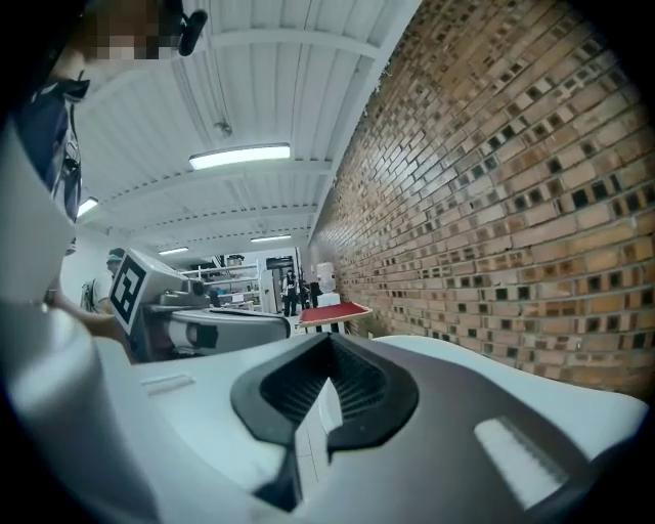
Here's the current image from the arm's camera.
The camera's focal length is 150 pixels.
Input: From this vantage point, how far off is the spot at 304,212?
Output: around 11.7 feet
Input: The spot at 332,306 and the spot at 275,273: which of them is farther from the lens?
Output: the spot at 275,273
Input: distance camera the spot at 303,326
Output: around 3.6 feet
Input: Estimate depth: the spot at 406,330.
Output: around 3.2 feet
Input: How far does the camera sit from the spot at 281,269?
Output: around 15.3 feet
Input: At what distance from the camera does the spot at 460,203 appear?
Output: around 1.8 feet
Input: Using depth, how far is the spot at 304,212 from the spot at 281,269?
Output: around 6.6 feet
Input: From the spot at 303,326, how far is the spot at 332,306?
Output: around 2.0 feet
